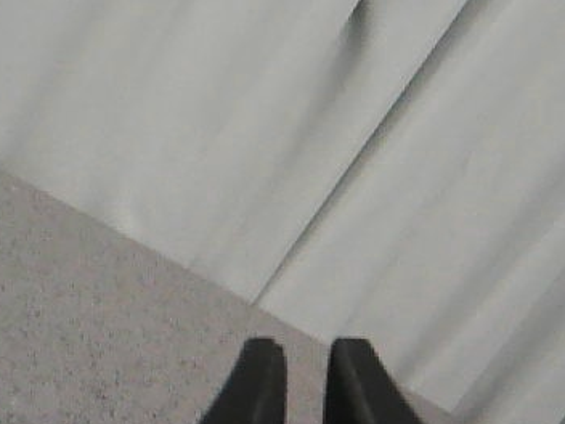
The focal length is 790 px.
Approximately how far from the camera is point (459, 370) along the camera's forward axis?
32.09 inches

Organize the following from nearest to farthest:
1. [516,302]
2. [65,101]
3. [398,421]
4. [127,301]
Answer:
[398,421], [127,301], [65,101], [516,302]

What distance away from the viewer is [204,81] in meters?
0.65

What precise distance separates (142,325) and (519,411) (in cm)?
47.2

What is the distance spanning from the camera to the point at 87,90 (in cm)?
64.4

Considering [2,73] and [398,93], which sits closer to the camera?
[2,73]

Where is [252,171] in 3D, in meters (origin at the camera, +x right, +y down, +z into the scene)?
(-0.026, -0.036, 0.689)

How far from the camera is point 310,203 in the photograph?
70.0cm

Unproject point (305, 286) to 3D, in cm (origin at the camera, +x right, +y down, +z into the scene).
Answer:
(2.2, 6.9, 73.6)

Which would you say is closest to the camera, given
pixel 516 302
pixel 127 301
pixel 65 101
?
pixel 127 301

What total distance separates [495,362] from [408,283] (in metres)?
0.14

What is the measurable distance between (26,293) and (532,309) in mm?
513

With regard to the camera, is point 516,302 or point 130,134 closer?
point 130,134

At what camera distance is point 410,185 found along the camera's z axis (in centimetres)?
71.0

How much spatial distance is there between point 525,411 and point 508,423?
2.2 cm

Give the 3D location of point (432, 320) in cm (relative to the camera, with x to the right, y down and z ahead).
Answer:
(15.2, 10.9, 80.3)

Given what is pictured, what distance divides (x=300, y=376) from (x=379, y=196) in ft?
0.56

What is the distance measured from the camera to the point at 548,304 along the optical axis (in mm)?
838

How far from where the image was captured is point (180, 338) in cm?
58.7

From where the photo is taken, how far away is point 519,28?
66.5cm

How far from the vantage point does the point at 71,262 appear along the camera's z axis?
0.58 meters

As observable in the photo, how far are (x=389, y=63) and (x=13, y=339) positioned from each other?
1.209 feet

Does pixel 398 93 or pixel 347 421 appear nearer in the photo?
pixel 347 421
